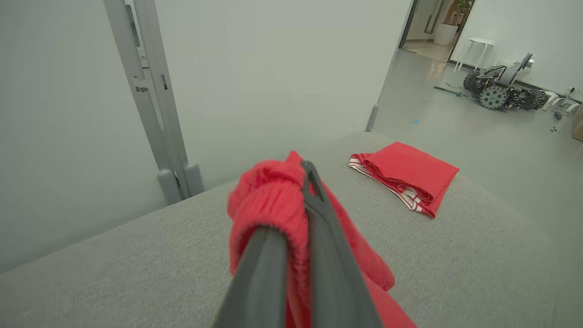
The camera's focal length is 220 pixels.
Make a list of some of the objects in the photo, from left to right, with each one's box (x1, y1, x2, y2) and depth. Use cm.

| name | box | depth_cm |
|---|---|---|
| folded red cloth | [349, 142, 459, 218] | 42.8 |
| white plant pot | [434, 23, 458, 46] | 383.8 |
| white stool | [453, 37, 496, 73] | 257.4 |
| wheeled robot | [464, 53, 548, 110] | 190.3 |

